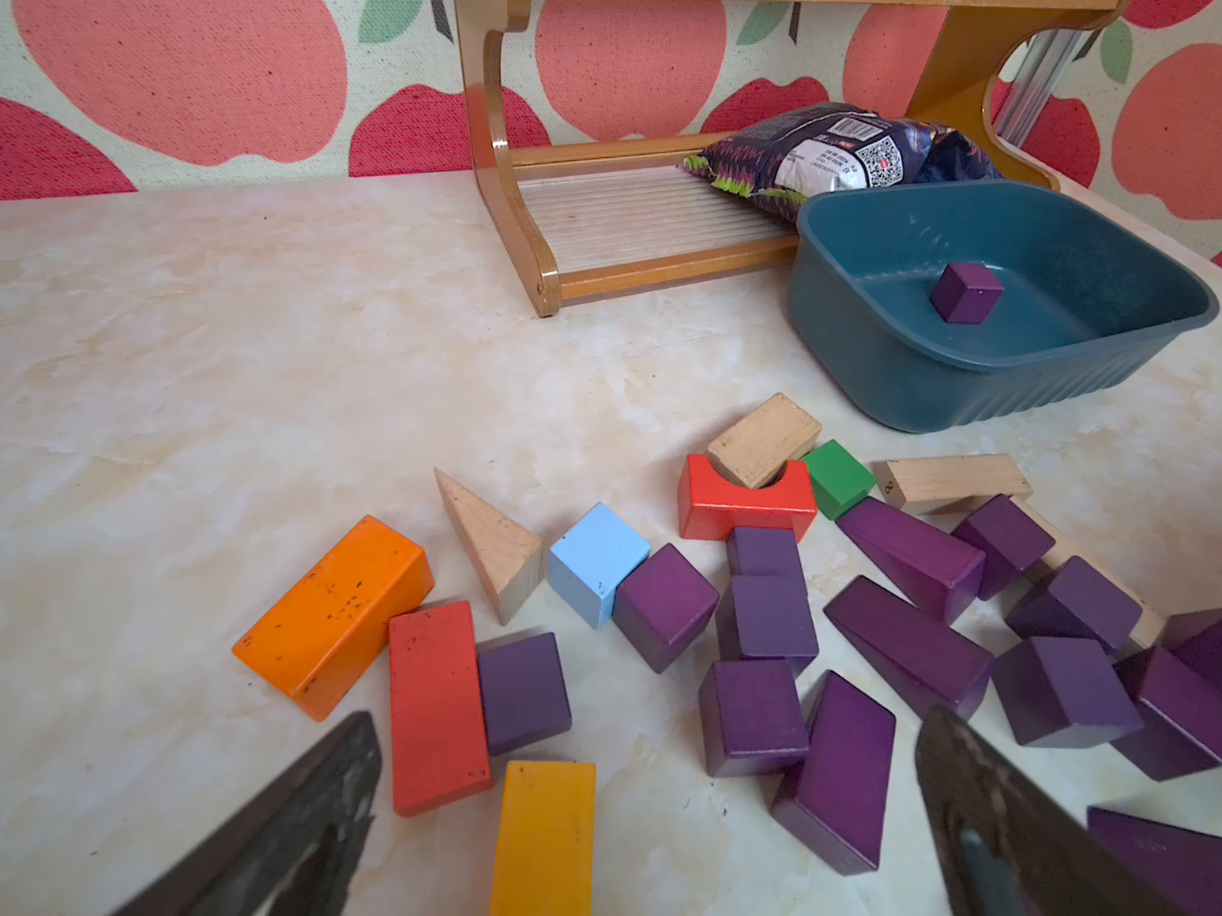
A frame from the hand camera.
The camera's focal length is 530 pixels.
In a frame centered on the red arch block near 716,506 with image x pointing right, is the x coordinate of the purple brick near 932,565 positive or negative? Format: JSON Answer: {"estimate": "positive"}
If the image is given a quarter turn clockwise, would the red arch block near 716,506 end up above or below the purple brick near 932,565? Format: JSON Answer: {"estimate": "above"}
When a scanner sweeps this picture from top to bottom, does it reach the yellow block near 543,865 earlier than the purple brick near 932,565? Format: JSON Answer: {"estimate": "no"}
